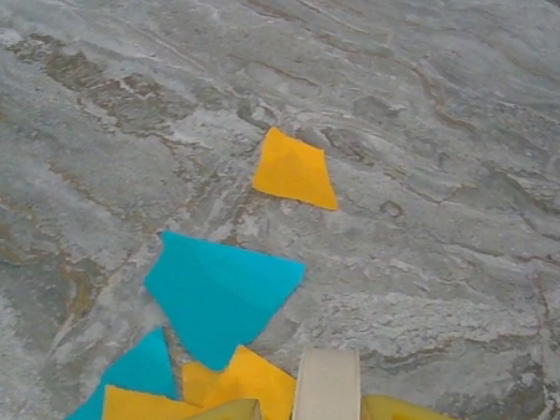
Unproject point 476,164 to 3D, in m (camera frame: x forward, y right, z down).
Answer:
(0.317, 0.131, -0.031)

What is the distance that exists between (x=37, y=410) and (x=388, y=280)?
7.27 inches

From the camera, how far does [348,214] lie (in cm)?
28.7

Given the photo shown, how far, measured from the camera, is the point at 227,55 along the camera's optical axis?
338mm

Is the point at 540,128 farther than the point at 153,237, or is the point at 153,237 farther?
the point at 540,128

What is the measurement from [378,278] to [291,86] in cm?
14.5

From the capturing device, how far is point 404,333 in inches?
10.00

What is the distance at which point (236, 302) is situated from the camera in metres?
0.25

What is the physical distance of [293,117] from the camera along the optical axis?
31.8 cm

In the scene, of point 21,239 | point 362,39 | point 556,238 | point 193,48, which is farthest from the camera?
point 362,39

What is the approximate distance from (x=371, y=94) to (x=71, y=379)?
0.826 feet

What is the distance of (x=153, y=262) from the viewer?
25.9 cm

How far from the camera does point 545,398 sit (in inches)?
9.62

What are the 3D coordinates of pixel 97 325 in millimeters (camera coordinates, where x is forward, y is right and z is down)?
(239, -90, 57)

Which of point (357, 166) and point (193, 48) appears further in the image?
point (193, 48)

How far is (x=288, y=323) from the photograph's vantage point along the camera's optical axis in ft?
0.82

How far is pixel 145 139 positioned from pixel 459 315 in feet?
0.69

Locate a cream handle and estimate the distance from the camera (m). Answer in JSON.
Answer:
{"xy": [327, 403], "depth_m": 0.083}
